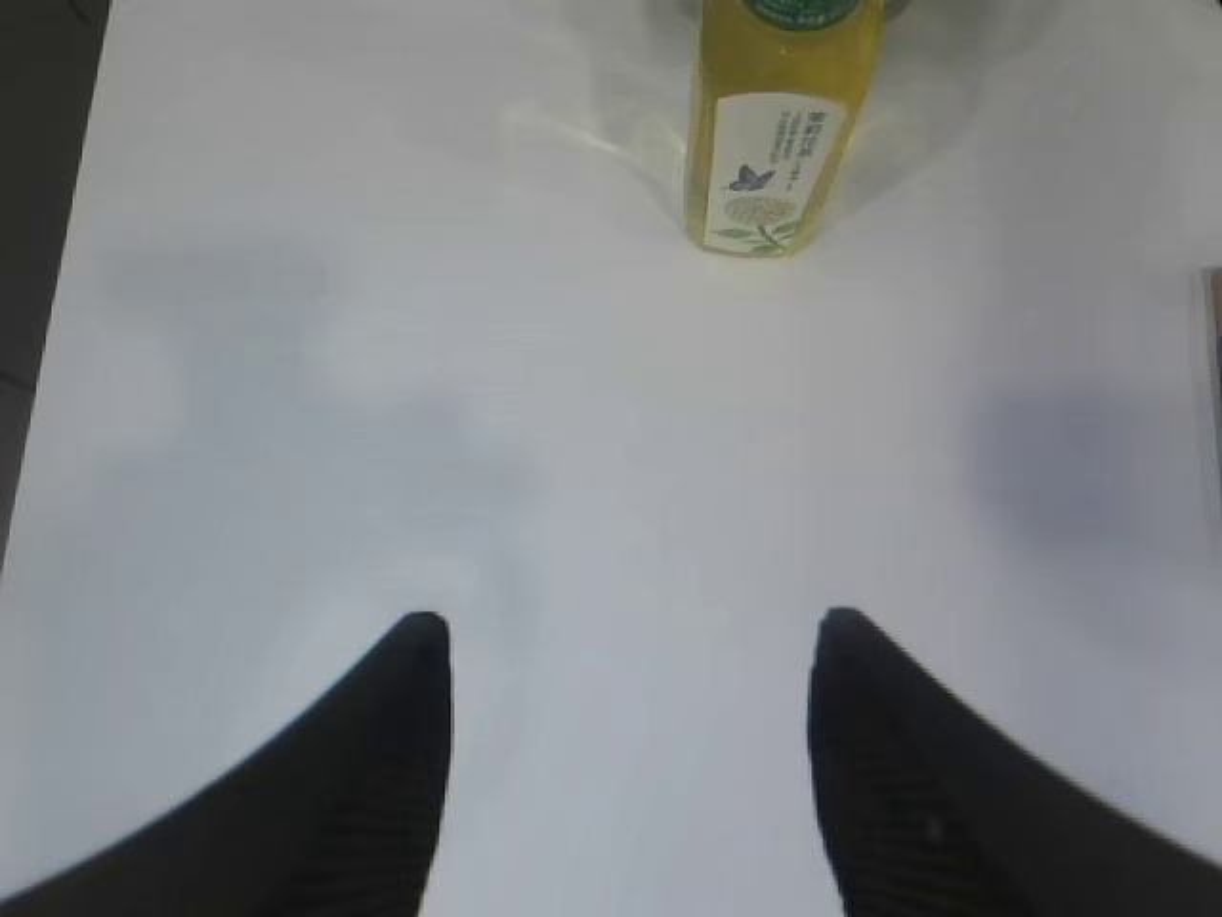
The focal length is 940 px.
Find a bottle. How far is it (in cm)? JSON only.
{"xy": [774, 134], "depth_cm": 33.4}
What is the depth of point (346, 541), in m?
0.41
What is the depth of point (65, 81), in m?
0.47
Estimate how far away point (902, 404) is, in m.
0.41
